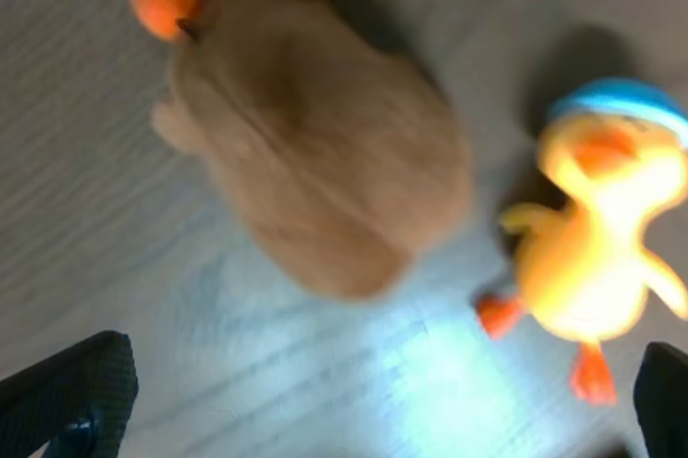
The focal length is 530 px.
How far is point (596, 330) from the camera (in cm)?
20.8
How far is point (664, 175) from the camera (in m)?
0.185
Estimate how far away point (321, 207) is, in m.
0.155
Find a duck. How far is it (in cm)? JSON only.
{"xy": [625, 148], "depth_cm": 18.3}
